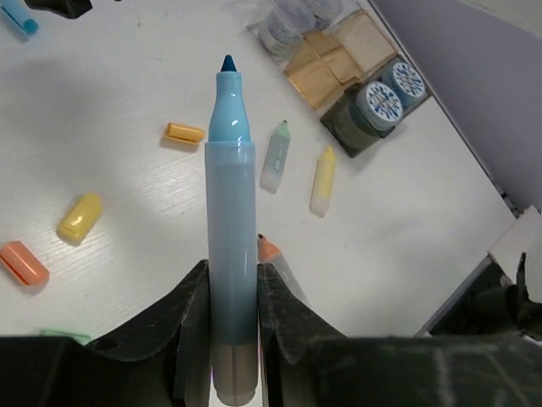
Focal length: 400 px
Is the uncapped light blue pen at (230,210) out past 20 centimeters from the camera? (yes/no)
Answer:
No
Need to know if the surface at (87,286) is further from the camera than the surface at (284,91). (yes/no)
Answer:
No
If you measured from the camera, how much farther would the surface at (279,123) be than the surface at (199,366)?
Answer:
45.6 centimeters
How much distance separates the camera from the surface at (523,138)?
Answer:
70.5 centimeters
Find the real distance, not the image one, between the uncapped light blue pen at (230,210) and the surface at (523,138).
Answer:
74.9 centimeters
